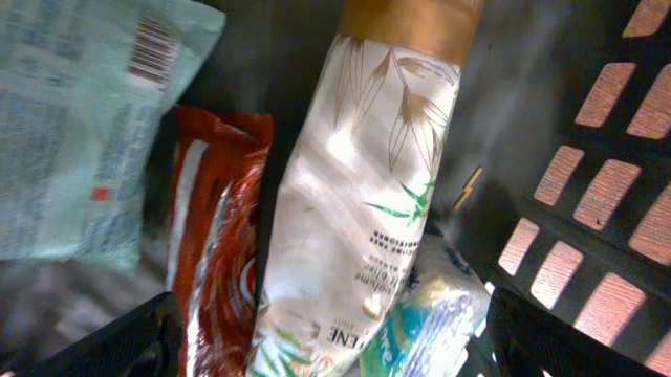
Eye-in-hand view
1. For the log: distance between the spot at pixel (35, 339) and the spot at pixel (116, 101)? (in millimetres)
around 155 millimetres
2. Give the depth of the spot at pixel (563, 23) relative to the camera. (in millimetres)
around 152 millimetres
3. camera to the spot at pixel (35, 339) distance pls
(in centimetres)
around 18.3 centimetres
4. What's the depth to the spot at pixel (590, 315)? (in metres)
around 0.120 metres
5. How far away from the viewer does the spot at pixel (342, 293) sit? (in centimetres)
around 14.4 centimetres
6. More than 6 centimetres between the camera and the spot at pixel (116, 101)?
yes
